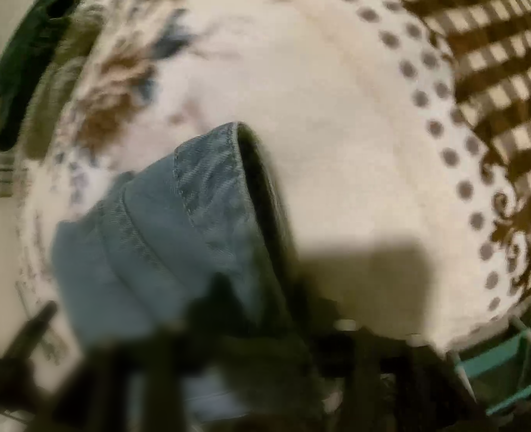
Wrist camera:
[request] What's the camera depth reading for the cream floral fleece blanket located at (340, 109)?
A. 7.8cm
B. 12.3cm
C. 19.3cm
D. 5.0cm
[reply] B
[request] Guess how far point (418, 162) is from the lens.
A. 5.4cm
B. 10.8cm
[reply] B
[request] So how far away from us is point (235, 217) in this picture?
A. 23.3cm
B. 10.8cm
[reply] B
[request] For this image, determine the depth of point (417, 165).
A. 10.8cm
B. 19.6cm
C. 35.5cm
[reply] A
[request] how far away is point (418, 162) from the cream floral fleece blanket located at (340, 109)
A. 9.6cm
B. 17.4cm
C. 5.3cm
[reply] C
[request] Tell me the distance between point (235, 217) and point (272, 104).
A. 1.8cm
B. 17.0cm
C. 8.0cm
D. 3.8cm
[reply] C
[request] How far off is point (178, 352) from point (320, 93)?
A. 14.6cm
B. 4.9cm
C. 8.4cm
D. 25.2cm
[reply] A
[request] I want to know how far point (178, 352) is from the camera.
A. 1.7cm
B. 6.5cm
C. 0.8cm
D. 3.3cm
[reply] B
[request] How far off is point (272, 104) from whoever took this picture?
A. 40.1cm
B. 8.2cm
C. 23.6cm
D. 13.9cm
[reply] D
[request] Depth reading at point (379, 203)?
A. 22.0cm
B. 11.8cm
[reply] B
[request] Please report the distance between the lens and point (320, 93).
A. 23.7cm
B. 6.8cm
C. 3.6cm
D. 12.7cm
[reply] D
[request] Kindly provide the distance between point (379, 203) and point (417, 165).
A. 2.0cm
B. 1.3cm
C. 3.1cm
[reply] C
